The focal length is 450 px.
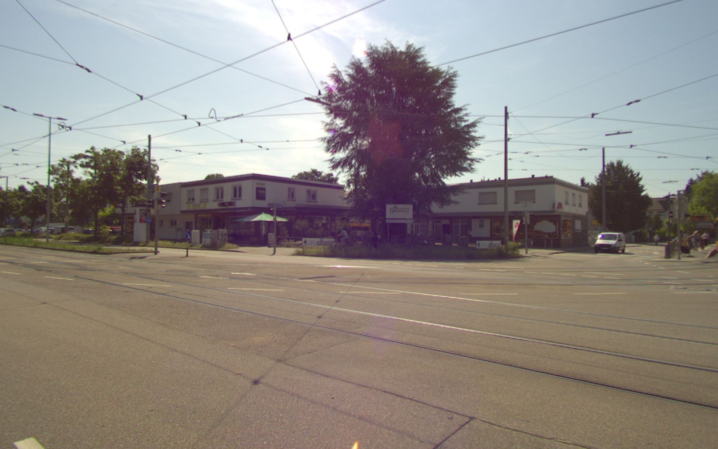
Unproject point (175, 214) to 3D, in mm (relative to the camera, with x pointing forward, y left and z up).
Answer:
(53346, 22406, 1222)

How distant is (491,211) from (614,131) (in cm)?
1976

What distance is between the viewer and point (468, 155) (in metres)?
37.8

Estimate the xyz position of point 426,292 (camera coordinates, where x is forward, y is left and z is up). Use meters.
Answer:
(11.65, -1.70, -1.69)

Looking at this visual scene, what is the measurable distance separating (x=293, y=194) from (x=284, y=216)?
3.84 meters

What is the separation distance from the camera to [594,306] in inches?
382

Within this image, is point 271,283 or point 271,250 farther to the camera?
point 271,250

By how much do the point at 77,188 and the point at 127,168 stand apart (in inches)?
264

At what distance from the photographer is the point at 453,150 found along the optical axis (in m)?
37.9

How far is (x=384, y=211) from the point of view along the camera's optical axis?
42.5 meters

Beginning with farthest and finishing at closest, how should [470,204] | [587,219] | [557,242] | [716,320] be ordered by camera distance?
1. [587,219]
2. [470,204]
3. [557,242]
4. [716,320]

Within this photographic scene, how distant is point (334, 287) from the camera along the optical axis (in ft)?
40.7

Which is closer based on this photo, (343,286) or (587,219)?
(343,286)

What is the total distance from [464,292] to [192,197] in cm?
4573

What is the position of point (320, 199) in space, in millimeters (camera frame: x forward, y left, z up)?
(51955, 4446, 2797)

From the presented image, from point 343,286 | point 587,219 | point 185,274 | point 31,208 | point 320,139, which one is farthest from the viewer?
point 31,208

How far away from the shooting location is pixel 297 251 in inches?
1389

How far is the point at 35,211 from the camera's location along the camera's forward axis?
69290 mm

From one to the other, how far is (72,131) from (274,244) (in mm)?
17402

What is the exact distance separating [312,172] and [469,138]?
32.6m

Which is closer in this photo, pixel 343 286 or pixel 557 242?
pixel 343 286

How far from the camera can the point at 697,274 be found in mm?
18627

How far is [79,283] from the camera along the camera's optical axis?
12509 mm
